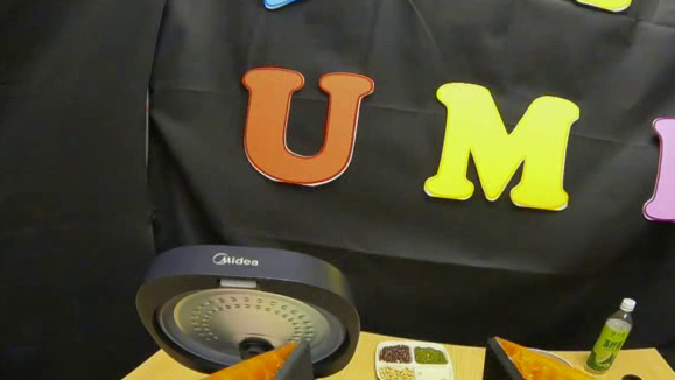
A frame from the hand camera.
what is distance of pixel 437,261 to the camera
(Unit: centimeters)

Roughly 81.0 cm.

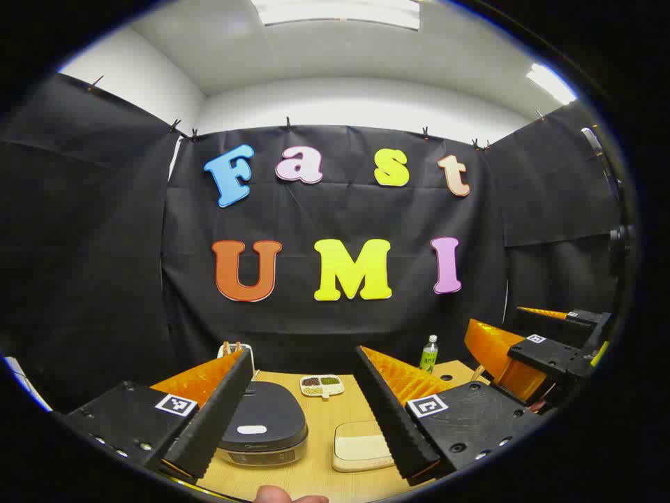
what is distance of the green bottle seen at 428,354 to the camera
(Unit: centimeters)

Roughly 66.8 cm.

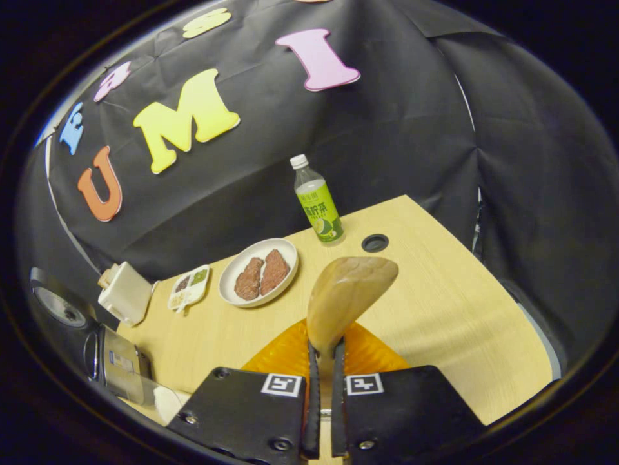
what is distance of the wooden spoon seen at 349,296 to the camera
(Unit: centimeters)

Roughly 7.8 cm.

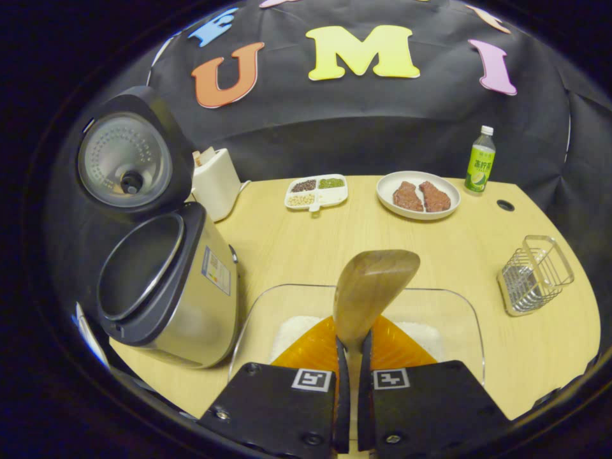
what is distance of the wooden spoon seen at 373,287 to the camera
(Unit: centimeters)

Roughly 7.5 cm.

